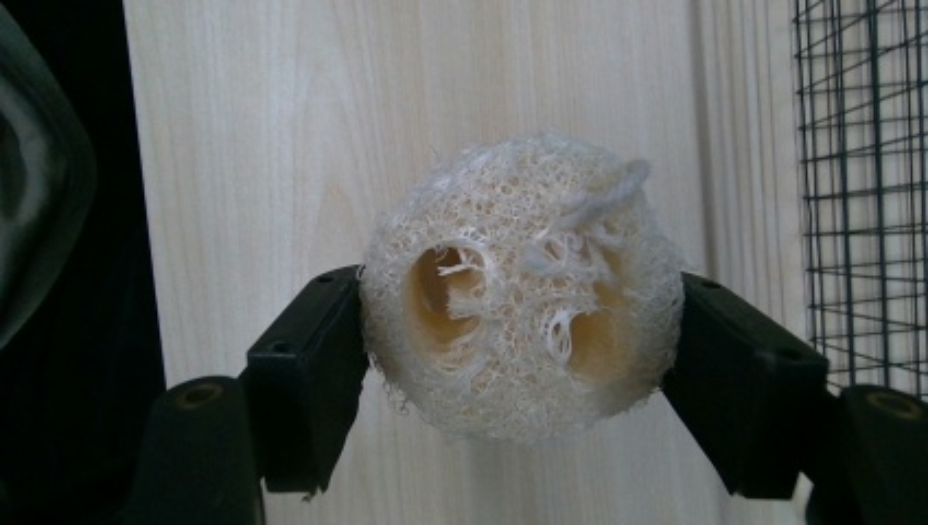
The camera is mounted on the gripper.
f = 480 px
Camera-to-loofah sponge seen at (524, 287) range?
Answer: about 2.9 in
Set the gripper width for the loofah sponge seen at (524, 287): how wide is it?
Answer: about 2.2 in
